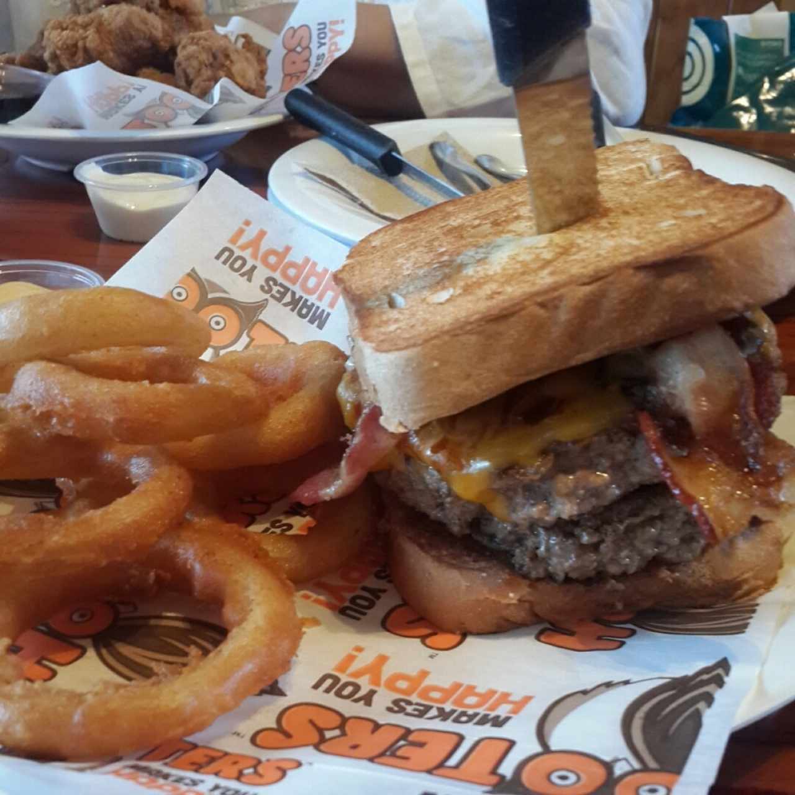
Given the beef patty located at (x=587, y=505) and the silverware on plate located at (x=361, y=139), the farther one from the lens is the silverware on plate.
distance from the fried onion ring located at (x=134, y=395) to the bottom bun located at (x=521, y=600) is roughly 13.2 cm
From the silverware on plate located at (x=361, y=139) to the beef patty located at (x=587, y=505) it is 33.7 cm.
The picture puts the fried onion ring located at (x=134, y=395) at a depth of 38.0 cm.
